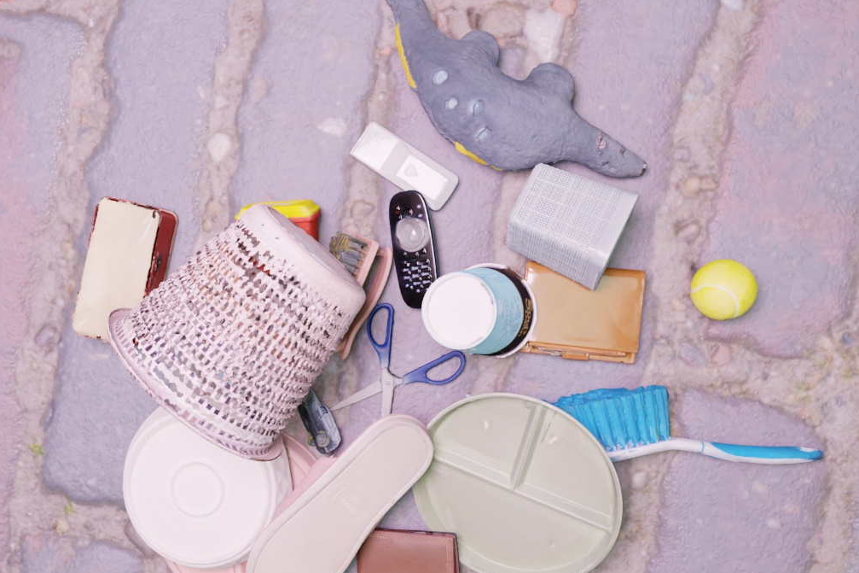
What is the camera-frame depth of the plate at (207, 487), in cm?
90.6
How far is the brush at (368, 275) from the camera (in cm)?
90.2
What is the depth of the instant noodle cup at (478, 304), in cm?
83.7
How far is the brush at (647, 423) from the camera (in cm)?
85.8
